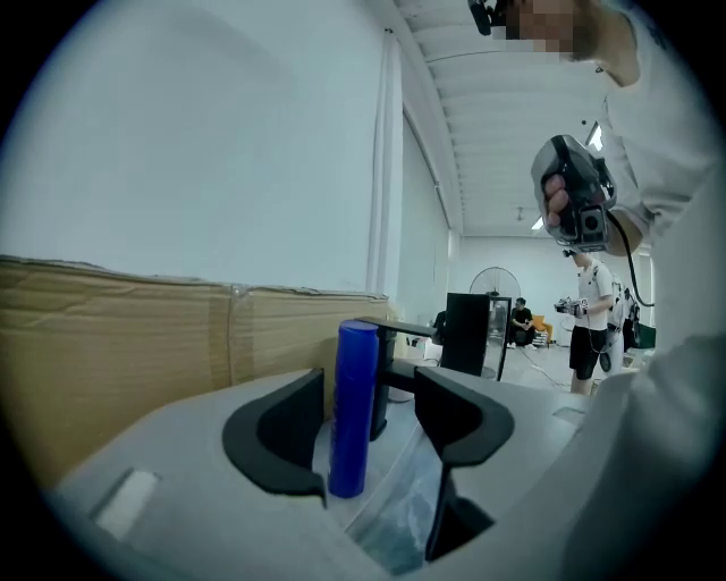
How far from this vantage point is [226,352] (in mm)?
122

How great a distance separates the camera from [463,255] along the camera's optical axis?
4.15 metres

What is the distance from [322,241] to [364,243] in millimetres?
134

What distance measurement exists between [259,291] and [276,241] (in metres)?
0.10

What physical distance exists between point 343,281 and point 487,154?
9.088ft

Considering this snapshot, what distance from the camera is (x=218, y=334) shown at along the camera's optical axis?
117 millimetres

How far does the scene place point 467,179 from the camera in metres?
2.26

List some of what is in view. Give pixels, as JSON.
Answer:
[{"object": "blue cylinder", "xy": [353, 410]}]

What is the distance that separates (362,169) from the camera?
0.37 metres

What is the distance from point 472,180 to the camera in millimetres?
2248

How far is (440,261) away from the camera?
2658 millimetres

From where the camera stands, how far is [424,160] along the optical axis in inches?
65.73

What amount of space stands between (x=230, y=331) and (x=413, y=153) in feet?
6.18

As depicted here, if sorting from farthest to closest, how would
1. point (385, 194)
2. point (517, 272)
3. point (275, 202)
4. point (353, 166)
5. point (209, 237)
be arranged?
1. point (517, 272)
2. point (385, 194)
3. point (353, 166)
4. point (275, 202)
5. point (209, 237)

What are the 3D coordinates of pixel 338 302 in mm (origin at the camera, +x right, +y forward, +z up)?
(-38, 250, -20)

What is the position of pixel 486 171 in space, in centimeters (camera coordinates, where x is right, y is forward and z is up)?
(183.0, 195.9, 176.5)

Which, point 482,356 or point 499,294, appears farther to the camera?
point 499,294

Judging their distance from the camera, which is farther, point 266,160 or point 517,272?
point 517,272
